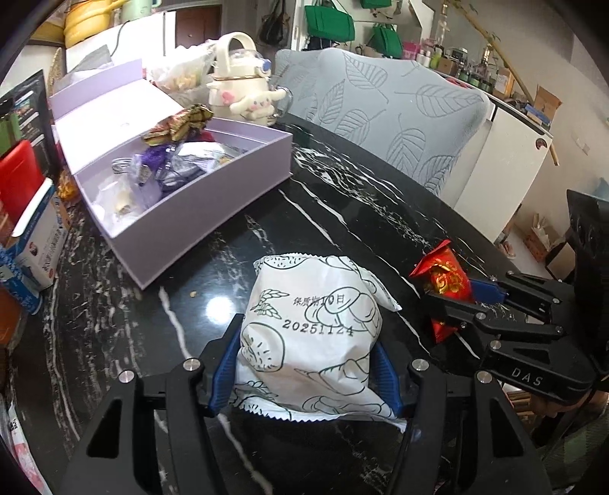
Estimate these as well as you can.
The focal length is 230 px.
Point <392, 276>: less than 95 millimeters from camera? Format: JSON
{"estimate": false}

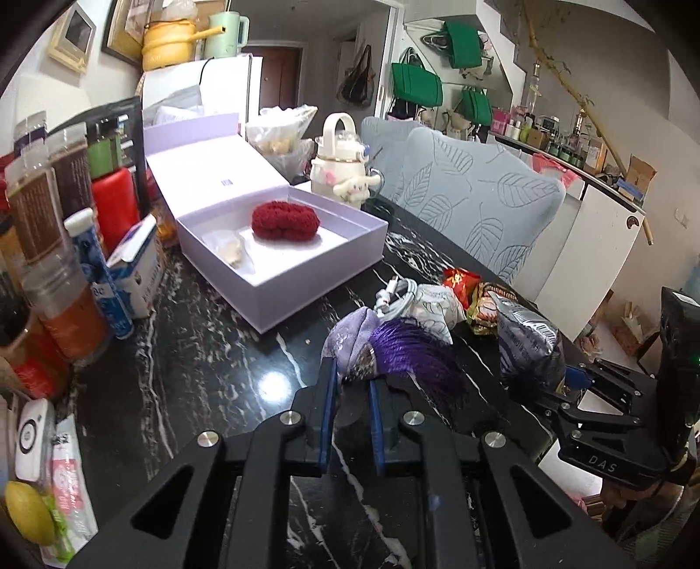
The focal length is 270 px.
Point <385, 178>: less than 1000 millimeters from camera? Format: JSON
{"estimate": true}

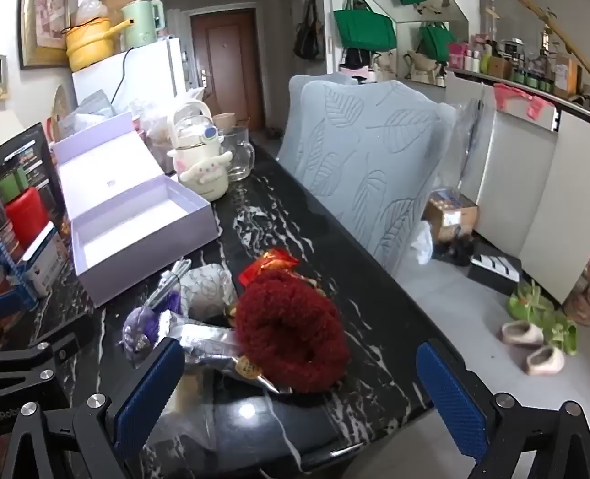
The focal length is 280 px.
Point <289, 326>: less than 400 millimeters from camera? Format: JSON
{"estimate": true}

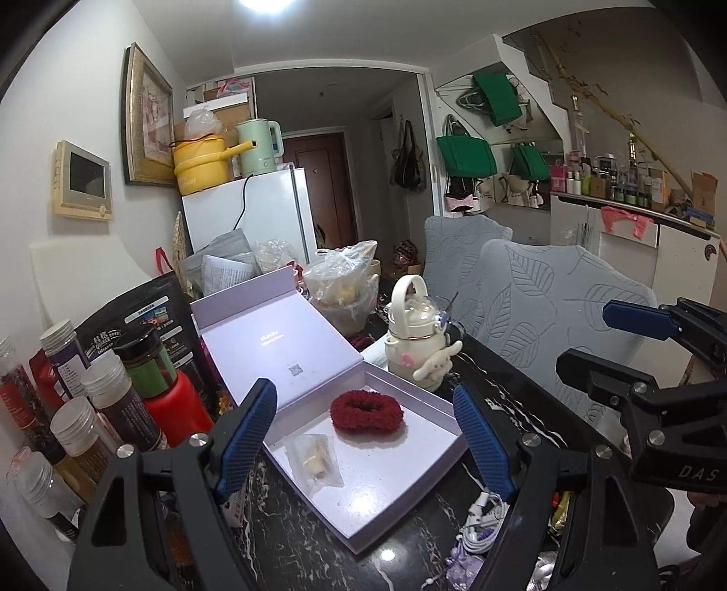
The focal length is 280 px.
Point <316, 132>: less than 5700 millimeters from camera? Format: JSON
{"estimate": true}

